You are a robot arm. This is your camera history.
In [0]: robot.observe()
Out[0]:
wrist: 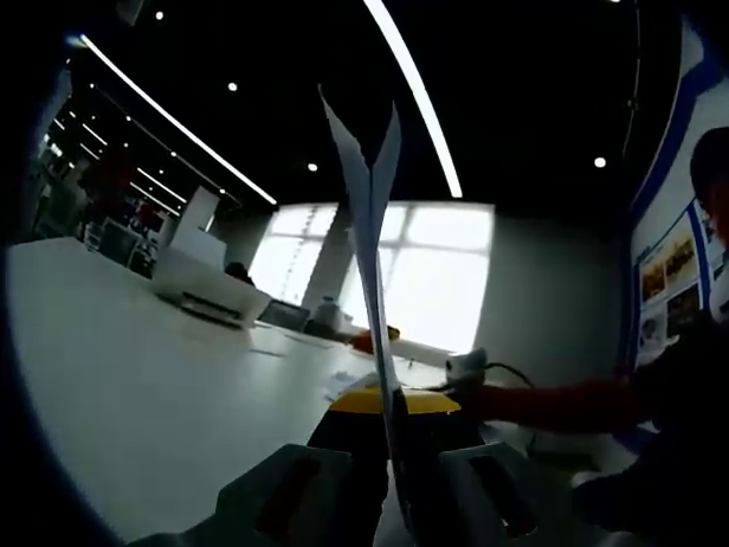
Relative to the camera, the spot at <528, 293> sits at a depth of 206 centimetres.
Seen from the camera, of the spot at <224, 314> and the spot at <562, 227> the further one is the spot at <562, 227>.
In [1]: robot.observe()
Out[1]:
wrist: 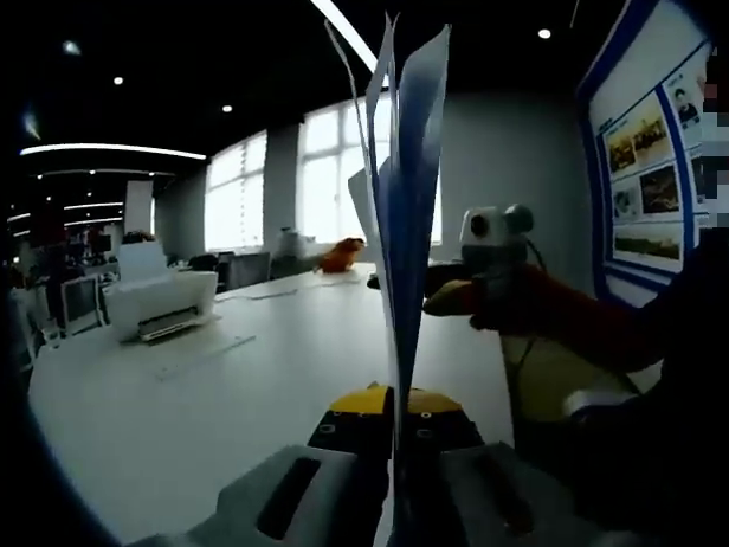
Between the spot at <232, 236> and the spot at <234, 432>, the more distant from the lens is the spot at <232, 236>.
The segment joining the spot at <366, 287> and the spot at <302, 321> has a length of 53 centimetres.
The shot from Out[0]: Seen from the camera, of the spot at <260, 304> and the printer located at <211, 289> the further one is the spot at <260, 304>.
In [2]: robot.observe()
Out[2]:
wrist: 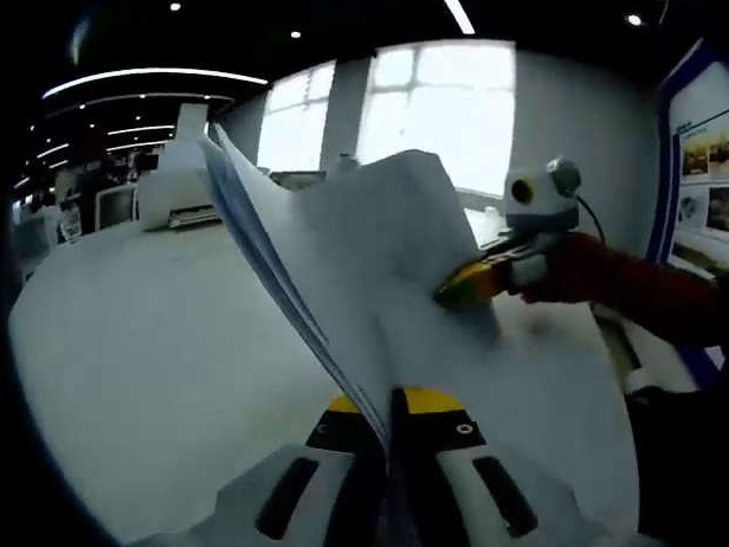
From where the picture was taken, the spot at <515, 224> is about 23 centimetres away.
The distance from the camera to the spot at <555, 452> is 8 centimetres.
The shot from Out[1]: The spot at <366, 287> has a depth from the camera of 119 centimetres.
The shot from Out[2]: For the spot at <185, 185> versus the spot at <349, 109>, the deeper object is the spot at <349, 109>.
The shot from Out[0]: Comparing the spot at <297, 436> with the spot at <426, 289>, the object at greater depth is the spot at <426, 289>.
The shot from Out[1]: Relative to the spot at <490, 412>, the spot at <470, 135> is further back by 174 centimetres.
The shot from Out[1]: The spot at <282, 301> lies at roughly 93 centimetres from the camera.
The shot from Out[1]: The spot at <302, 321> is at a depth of 69 centimetres.
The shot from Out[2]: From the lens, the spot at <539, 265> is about 17 centimetres away.
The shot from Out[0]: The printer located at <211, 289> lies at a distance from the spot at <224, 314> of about 9 centimetres.
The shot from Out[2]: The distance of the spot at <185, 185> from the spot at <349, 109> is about 275 centimetres.
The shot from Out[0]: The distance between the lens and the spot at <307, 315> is 177 centimetres.
